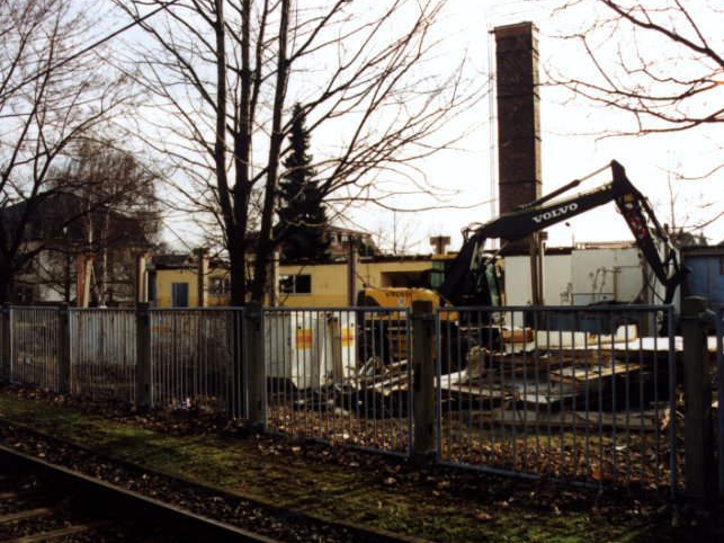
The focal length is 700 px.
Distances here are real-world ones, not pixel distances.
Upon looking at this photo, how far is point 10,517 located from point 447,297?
12.6m

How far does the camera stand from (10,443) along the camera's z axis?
9.83 metres

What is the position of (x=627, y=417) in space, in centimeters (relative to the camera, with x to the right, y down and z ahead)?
(226, 124, 598)

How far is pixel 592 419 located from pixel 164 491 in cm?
585

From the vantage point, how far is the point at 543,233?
26.7m

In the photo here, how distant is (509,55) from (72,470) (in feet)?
25.4

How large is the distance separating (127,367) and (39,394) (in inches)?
124

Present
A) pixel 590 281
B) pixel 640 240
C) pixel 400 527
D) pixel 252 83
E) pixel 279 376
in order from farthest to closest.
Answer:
pixel 590 281
pixel 640 240
pixel 252 83
pixel 279 376
pixel 400 527

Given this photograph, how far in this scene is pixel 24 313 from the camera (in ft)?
51.7

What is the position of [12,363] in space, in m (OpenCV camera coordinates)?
(-7.97, 2.09, 16.00)

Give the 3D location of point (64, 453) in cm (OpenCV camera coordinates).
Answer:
(-383, 234, 904)

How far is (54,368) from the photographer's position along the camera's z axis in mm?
14482

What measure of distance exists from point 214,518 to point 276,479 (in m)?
1.20

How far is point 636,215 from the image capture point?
16997 millimetres

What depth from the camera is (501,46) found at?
42.2ft

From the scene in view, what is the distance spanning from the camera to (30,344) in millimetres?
15377

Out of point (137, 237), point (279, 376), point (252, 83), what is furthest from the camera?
point (137, 237)

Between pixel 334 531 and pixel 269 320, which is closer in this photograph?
pixel 334 531

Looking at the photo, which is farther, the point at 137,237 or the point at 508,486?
the point at 137,237

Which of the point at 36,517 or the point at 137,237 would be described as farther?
the point at 137,237

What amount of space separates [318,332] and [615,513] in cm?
442

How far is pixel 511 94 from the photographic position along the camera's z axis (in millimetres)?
9937

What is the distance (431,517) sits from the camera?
19.7 feet
